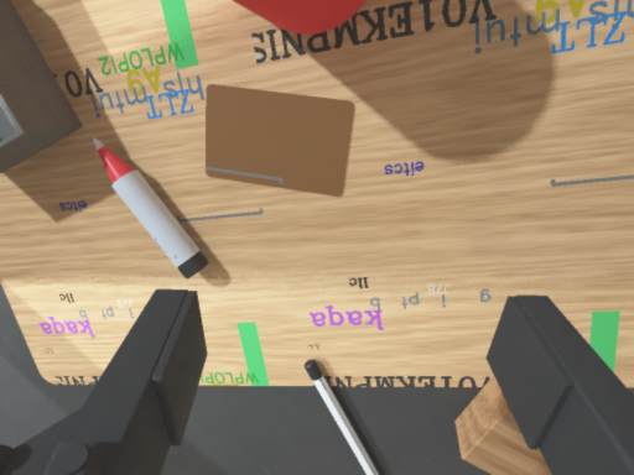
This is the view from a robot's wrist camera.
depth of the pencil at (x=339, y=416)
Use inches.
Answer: 11.0 in or so.
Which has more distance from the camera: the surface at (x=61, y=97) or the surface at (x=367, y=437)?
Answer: It's the surface at (x=367, y=437).
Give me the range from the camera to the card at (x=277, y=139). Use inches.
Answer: Somewhere near 9.1 in.
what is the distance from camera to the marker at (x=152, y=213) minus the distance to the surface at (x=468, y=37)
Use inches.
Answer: Around 1.9 in deeper.
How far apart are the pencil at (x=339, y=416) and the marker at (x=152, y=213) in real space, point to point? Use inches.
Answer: My estimate is 7.3 in.
